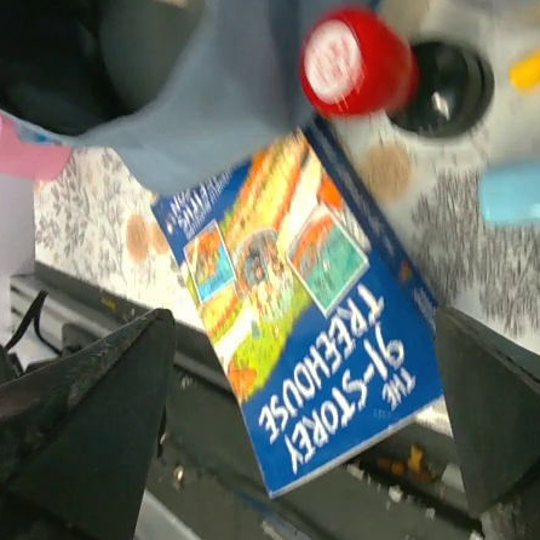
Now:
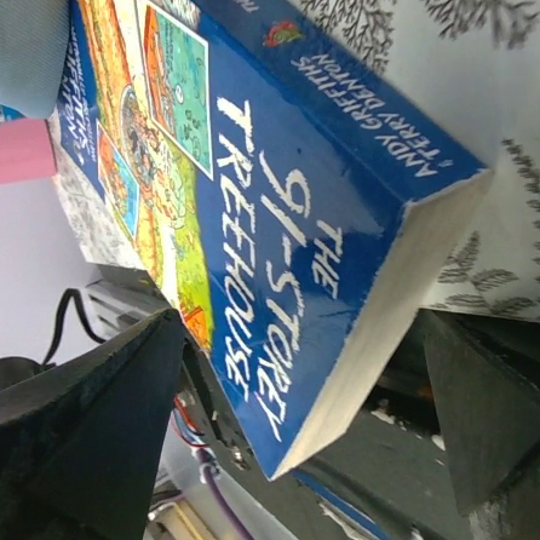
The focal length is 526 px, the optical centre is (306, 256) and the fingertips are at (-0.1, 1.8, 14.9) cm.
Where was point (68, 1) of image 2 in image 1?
[245, 162]
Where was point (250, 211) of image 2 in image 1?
[349, 343]
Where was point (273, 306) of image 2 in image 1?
[336, 394]
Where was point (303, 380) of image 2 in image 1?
[340, 442]
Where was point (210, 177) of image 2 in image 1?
[323, 312]
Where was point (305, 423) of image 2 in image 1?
[321, 466]
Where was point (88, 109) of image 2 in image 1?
[209, 210]
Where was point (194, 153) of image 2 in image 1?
[317, 294]
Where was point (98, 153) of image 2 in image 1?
[198, 237]
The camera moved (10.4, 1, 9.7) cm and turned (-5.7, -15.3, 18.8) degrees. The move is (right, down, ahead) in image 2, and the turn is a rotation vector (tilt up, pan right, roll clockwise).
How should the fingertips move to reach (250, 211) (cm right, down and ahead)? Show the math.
In image 1: (349, 343)
Lens distortion: small
With the camera's turn undone = (349, 343) rotated by (5.7, 15.3, -18.8) degrees = (513, 251)
Parallax in x = 513 - 250 = 263 px
Pixels from centre = 513 - 306 = 207 px
Depth = (focal length · move right - pixels from centre · move ahead) / parallax = (526 · 10.4 - 207 · 9.7) / 263 = (5470.4 - 2007.9) / 263 = 3462.5 / 263 = 13.2 cm
Right of the camera = (x - centre x) · depth / focal length = (250 - 306) · 13.2 / 526 = -1.4 cm
Down from the camera = (y - centre y) · depth / focal length = (211 - 256) · 13.2 / 526 = -1.1 cm
From the fingertips = (right, down, depth) - fingertips = (-1.4, -1.1, 13.2) - (-0.1, 1.8, 14.9) = (-1.3, -2.9, -1.7) cm
Between the fingers? no
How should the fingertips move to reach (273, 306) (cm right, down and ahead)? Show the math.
In image 1: (336, 394)
Lens distortion: small
With the camera's turn undone = (336, 394) rotated by (5.7, 15.3, -18.8) degrees = (515, 306)
Parallax in x = 515 - 273 = 242 px
Pixels from centre = 515 - 306 = 209 px
Depth = (focal length · move right - pixels from centre · move ahead) / parallax = (526 · 10.4 - 209 · 9.7) / 242 = (5470.4 - 2027.3) / 242 = 3443.1 / 242 = 14.2 cm
Right of the camera = (x - centre x) · depth / focal length = (273 - 306) · 14.2 / 526 = -0.9 cm
Down from the camera = (y - centre y) · depth / focal length = (306 - 256) · 14.2 / 526 = 1.3 cm
From the fingertips = (right, down, depth) - fingertips = (-0.9, 1.3, 14.2) - (-0.1, 1.8, 14.9) = (-0.8, -0.5, -0.7) cm
Between the fingers? yes
